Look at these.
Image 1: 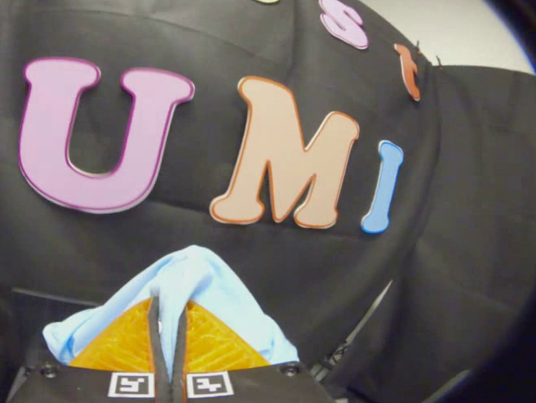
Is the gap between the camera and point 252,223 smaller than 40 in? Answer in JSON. {"result": true}
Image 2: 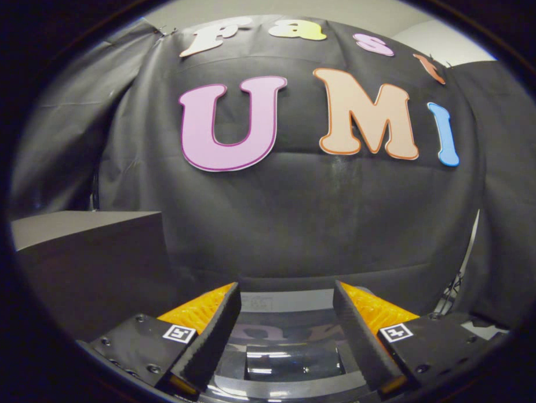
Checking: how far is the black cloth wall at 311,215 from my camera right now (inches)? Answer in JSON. {"result_in": 17.4}
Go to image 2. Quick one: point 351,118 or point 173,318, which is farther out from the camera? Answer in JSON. {"result": "point 351,118"}
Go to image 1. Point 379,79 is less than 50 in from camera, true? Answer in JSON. {"result": true}
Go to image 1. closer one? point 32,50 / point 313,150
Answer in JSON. {"result": "point 32,50"}
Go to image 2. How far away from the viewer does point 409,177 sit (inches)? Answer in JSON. {"result_in": 16.7}
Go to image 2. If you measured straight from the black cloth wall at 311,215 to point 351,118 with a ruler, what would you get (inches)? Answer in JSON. {"result_in": 11.9}
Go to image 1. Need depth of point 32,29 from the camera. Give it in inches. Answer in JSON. {"result_in": 9.2}
